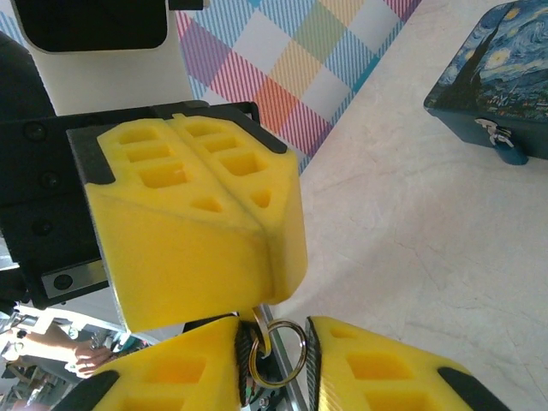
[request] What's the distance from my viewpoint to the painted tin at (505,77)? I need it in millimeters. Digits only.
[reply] 306
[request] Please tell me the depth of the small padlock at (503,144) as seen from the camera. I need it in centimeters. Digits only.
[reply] 33
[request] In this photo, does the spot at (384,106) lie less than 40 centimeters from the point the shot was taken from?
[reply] no
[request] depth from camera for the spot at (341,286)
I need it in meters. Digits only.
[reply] 0.47
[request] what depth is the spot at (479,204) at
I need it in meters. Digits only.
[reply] 0.35
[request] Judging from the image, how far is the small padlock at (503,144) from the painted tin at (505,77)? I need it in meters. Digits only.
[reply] 0.06
